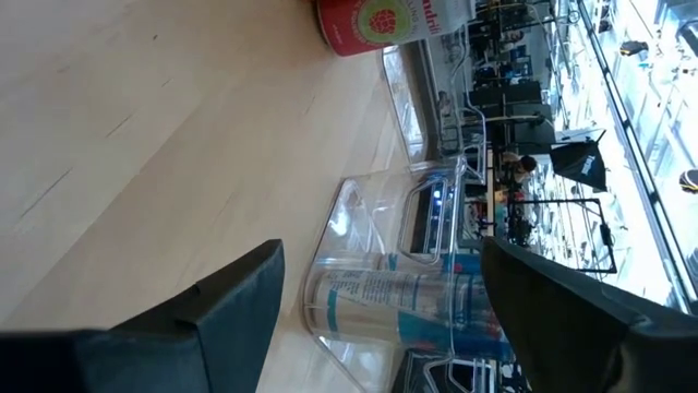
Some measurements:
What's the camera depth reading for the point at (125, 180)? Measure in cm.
14.2 cm
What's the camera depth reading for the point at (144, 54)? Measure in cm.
15.2 cm
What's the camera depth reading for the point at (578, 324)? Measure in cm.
6.8 cm
